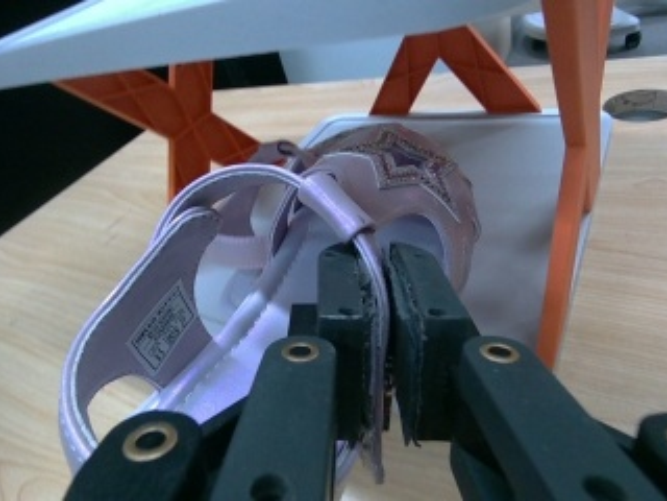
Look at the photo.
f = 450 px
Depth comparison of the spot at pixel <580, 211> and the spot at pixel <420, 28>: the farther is the spot at pixel <580, 211>.
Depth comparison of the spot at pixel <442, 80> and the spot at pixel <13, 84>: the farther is the spot at pixel <442, 80>.
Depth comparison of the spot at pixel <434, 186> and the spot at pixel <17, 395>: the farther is the spot at pixel <17, 395>.
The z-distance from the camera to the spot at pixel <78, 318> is 0.325m.
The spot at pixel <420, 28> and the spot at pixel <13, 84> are 0.165m apart.
